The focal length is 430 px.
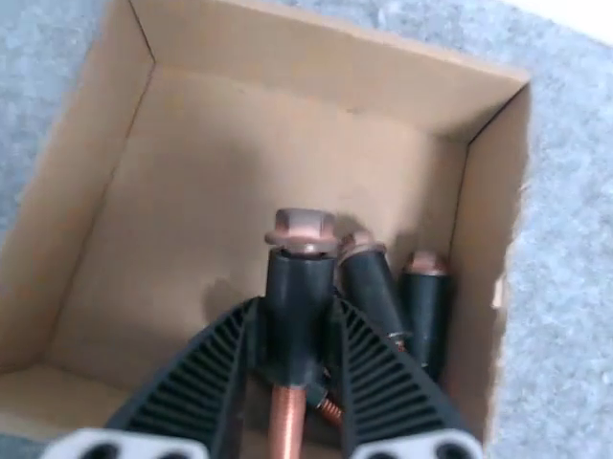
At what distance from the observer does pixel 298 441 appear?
12.2cm

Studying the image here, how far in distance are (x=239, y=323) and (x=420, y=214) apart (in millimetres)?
109

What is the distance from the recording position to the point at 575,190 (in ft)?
0.662

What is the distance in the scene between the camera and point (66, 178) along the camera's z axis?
14.7 centimetres

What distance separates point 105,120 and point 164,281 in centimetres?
6.6

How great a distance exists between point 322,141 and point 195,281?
83mm

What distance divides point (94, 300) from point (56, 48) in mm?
120

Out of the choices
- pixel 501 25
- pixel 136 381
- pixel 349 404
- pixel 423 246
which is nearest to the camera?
pixel 349 404

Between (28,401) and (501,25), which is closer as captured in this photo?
(28,401)

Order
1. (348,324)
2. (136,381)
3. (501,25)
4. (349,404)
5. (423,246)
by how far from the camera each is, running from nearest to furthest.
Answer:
(349,404) < (348,324) < (136,381) < (423,246) < (501,25)

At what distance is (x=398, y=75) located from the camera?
164 millimetres

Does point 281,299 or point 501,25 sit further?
point 501,25

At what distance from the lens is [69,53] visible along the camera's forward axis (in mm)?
200

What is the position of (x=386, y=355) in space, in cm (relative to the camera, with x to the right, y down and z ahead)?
(1.6, 2.9, 10.0)

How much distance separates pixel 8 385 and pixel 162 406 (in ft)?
0.287

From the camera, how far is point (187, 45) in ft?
0.577

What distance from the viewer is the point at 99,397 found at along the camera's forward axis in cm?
15.1

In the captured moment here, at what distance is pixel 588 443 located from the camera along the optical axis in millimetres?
176

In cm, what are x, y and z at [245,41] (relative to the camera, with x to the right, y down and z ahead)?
(-2.8, -7.2, 16.6)

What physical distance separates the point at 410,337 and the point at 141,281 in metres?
0.109

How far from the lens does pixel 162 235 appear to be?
18.2cm

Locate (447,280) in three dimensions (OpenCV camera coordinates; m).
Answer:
(0.051, 0.020, 0.169)

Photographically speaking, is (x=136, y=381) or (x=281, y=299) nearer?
(x=281, y=299)
